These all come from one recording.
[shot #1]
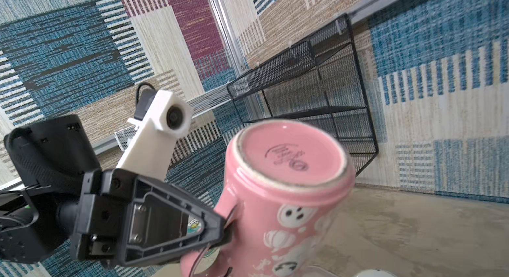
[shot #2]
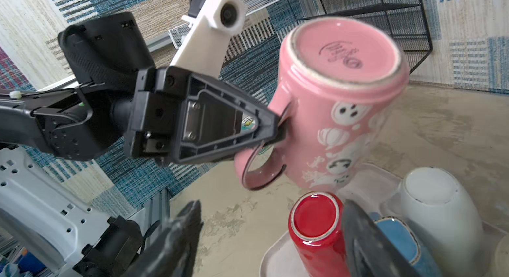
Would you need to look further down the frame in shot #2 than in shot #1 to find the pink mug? no
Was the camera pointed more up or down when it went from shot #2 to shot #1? up
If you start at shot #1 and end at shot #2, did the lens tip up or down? down
